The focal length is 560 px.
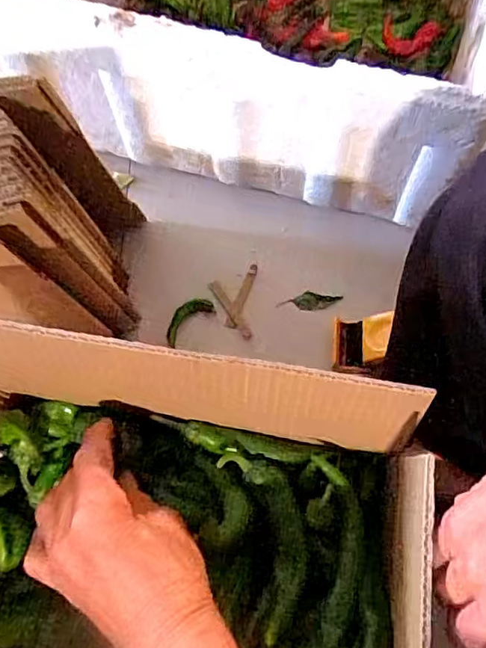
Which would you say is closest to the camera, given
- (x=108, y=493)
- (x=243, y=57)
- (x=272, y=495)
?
(x=108, y=493)

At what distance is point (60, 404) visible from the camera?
1.349ft

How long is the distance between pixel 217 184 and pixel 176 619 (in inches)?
22.76

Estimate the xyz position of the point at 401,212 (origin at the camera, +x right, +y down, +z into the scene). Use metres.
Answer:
(0.202, -0.141, 0.697)

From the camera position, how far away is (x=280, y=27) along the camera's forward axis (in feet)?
2.571

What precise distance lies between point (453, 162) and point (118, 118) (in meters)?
0.396

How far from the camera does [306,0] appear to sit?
737 millimetres

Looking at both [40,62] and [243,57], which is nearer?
[243,57]

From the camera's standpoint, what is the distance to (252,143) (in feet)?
2.156

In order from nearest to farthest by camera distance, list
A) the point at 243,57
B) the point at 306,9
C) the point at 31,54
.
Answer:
1. the point at 243,57
2. the point at 31,54
3. the point at 306,9

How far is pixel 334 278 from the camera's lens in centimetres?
71.8

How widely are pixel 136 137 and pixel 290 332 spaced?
1.024 ft

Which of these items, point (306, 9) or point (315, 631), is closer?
point (315, 631)

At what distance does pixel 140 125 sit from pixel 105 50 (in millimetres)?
115

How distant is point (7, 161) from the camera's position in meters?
0.372

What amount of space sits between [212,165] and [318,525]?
0.497 metres

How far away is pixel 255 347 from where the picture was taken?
69.7cm

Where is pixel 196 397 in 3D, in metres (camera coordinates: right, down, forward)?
(-0.029, 0.046, 0.358)

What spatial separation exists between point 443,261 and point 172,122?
1.330 feet

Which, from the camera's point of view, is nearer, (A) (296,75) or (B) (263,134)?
(A) (296,75)

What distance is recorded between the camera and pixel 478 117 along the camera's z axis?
519 mm

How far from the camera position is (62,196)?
1.559ft

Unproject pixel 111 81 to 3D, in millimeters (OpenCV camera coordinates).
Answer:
(-144, -268, 625)
